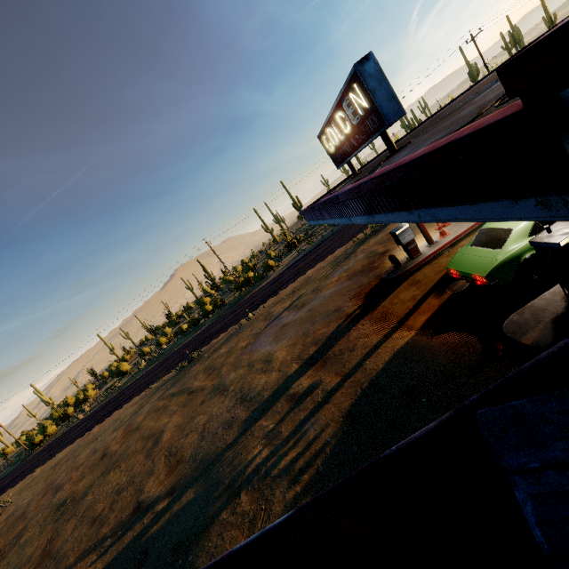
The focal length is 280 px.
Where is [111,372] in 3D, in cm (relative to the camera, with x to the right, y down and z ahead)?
(-3242, 1659, 5334)

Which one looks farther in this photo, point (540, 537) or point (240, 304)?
point (240, 304)

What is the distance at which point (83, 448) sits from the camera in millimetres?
22703

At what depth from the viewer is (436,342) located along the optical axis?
25.3 ft

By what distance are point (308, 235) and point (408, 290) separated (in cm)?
3402

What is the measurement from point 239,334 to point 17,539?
53.5ft

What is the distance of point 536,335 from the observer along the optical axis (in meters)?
5.78

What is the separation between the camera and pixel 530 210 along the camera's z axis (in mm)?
2062

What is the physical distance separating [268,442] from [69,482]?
17739mm

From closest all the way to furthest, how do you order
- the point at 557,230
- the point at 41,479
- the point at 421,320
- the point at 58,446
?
the point at 557,230
the point at 421,320
the point at 41,479
the point at 58,446

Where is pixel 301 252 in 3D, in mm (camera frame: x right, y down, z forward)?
(2114, -3957, 34688)

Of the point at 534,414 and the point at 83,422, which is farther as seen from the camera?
the point at 83,422

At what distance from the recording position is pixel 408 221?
3990 mm

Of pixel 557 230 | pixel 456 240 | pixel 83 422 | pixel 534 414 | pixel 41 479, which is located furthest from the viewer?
pixel 83 422

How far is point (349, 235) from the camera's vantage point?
82.3ft

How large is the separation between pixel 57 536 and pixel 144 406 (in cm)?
889

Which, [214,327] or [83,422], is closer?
[214,327]

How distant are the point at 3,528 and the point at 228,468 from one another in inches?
880

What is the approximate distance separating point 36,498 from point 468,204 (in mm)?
29966

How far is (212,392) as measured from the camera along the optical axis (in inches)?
596

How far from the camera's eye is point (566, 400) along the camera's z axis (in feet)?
2.12

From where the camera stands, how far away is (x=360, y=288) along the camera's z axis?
47.0 ft

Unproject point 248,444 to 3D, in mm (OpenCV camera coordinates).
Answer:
(-1171, 5189, 9250)
